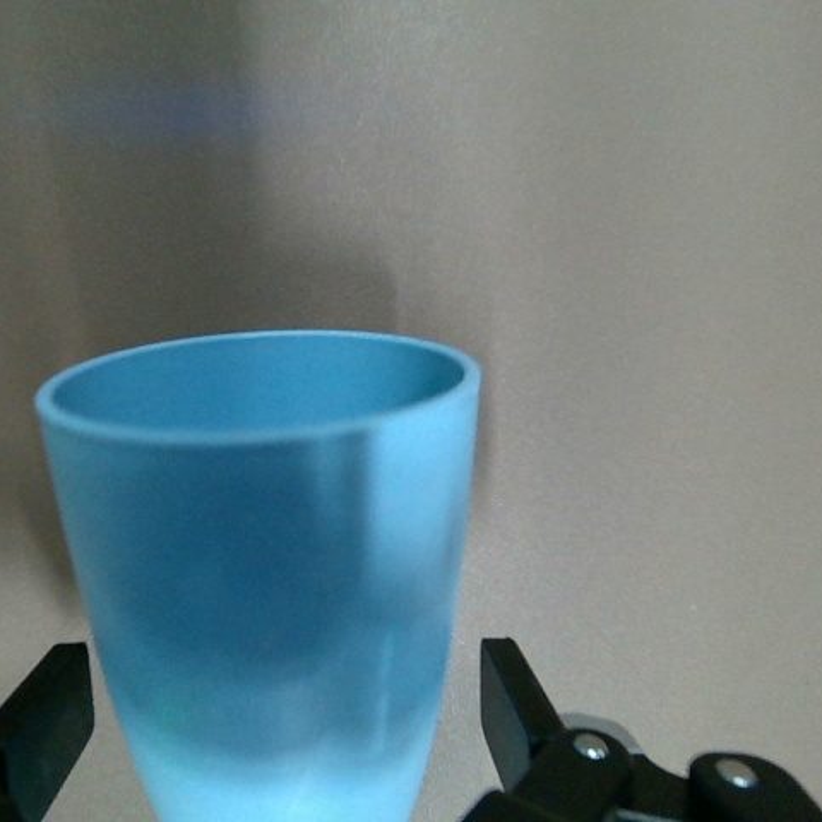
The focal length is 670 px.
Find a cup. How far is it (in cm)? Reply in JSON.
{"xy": [268, 567], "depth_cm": 10.7}
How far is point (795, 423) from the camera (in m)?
0.177
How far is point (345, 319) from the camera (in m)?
0.160
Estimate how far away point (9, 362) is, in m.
0.155
